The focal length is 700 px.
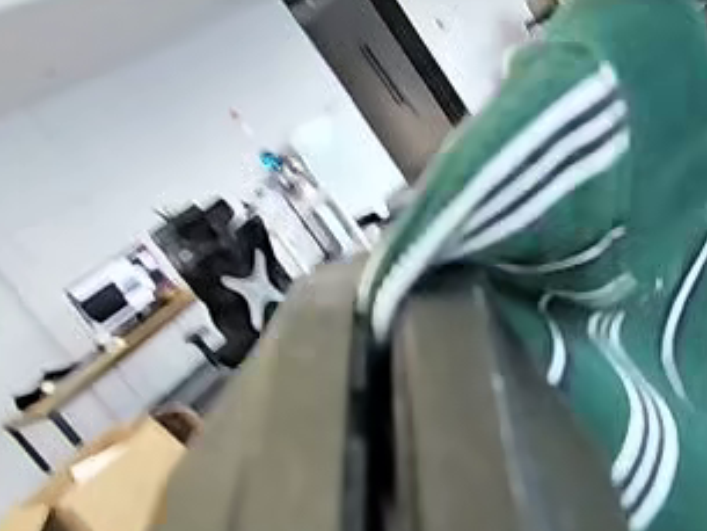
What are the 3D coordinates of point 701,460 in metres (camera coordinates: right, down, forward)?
(0.047, 0.026, 0.098)

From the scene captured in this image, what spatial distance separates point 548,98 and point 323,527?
0.178 feet

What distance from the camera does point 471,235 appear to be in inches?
3.01

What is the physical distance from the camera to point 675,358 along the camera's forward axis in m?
0.113

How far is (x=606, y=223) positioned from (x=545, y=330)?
0.59 inches

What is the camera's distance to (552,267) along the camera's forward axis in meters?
0.085

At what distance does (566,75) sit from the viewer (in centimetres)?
8.4

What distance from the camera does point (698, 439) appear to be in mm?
101

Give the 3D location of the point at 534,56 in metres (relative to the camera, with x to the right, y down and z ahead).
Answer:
(0.023, -0.027, 0.089)

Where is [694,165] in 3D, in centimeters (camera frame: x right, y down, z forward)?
(4.7, -1.4, 9.8)

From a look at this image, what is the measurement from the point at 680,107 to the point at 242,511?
0.074 meters

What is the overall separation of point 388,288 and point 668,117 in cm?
4.6

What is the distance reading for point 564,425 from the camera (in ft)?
0.211

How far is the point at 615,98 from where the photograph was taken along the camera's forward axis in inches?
3.38

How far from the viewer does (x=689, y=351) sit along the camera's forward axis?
11.7cm

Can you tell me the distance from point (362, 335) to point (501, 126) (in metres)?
0.029

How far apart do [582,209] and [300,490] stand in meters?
0.048

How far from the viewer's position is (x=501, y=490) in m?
0.056
